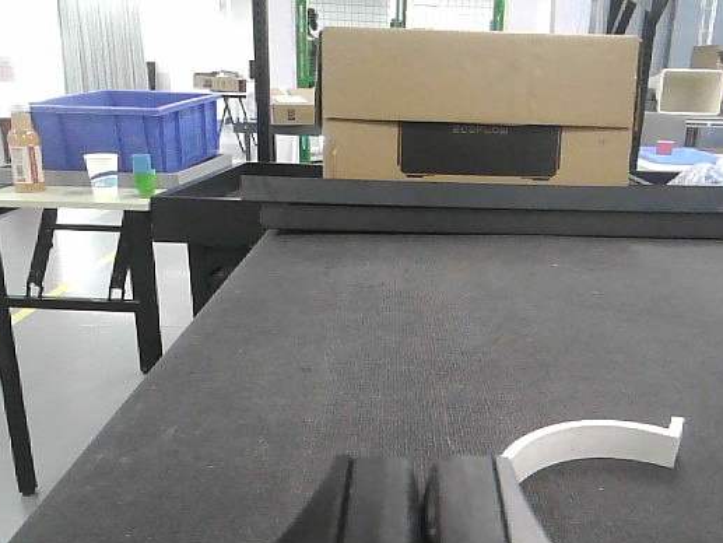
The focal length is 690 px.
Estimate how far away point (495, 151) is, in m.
1.010
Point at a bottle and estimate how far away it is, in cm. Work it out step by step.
Position in the image: (25, 153)
Opposite edges: (19, 105), (30, 191)
Apparent span = sqrt((30 - 19)**2 + (191 - 105)**2) = 87 px
Physical span ~ 18.6 cm
Depth = focal length * physical span / apparent span = 690 * 18.6 / 87 = 147.5 cm
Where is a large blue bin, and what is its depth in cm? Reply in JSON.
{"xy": [171, 126], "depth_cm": 156.0}
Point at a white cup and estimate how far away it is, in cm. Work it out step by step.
Position in the image: (99, 164)
Opposite edges: (101, 153), (101, 196)
Apparent span = 196 - 153 = 43 px
Physical span ~ 8.9 cm
Depth = focal length * physical span / apparent span = 690 * 8.9 / 43 = 142.8 cm
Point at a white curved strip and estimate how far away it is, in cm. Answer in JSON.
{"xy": [588, 440], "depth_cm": 43.3}
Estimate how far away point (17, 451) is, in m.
1.584
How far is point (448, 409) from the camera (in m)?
0.494
